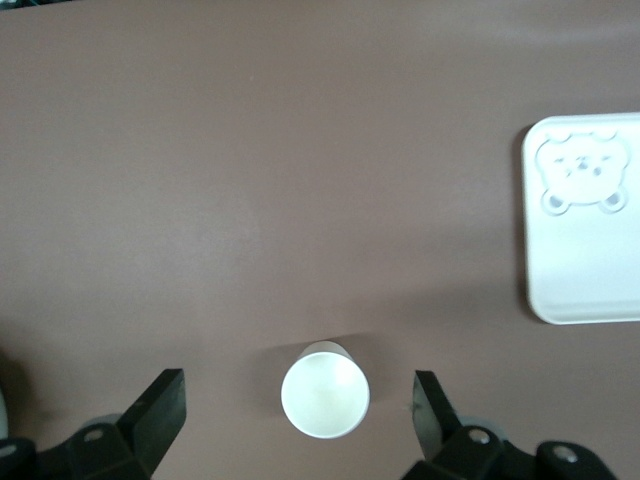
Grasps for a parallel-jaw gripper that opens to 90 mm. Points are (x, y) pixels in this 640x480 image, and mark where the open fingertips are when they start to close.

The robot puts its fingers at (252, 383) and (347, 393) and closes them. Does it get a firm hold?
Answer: No

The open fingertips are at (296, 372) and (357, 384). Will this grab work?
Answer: No

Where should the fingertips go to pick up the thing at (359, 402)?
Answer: [[278, 382], [373, 382]]

